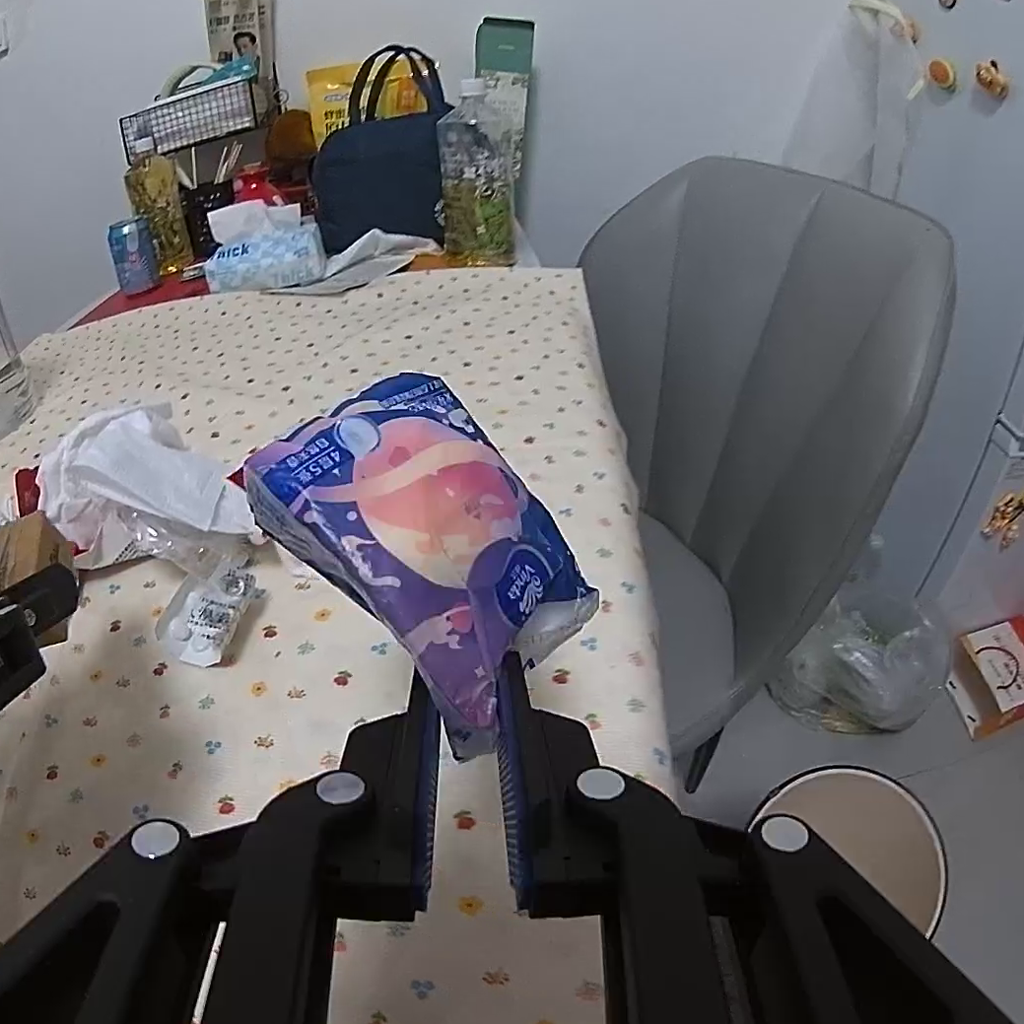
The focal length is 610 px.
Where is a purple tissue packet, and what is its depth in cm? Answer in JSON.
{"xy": [422, 520], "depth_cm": 11.8}
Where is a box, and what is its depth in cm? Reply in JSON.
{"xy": [18, 545], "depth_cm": 18.1}
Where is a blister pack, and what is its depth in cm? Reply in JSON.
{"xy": [210, 619], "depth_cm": 24.1}
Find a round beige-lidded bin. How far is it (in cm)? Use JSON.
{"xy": [846, 836], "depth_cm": 51.2}
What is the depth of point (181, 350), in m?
0.547
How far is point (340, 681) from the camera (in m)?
0.243
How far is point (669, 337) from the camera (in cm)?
67.3
